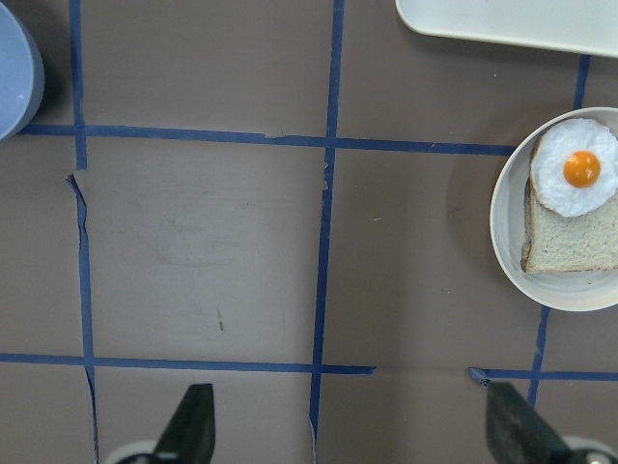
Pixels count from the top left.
The end effector reaches the bread with its fingertips after moving 23.2 cm to the right, 1.5 cm up and 28.7 cm forward.
